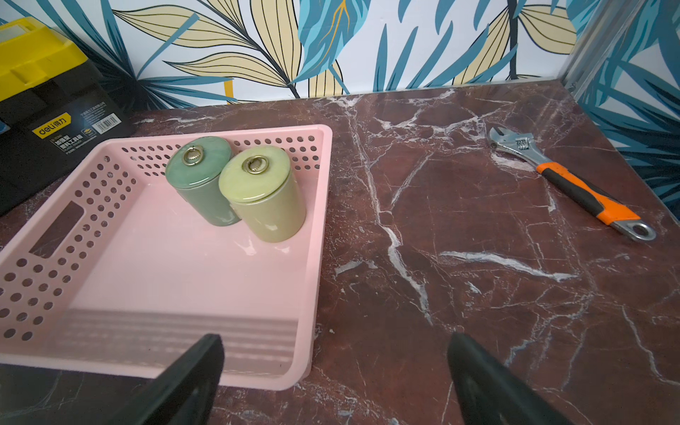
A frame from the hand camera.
Q: Can you estimate how wide the yellow-green tea canister at (258, 185) actually is in cm? Use a full sentence.
A: The yellow-green tea canister at (258, 185) measures 7.2 cm across.
Q: What's the end-to-end length of the yellow-green tea canister at (258, 185) in cm? Use a full sentence.
A: Along its longest axis, the yellow-green tea canister at (258, 185) measures 10.9 cm.
Q: For my depth test, please say which of the yellow-green tea canister at (258, 185) and the pink basket is the farther object. Use a full sentence.
A: Measured from the camera, the farther of the yellow-green tea canister at (258, 185) and the pink basket is the pink basket.
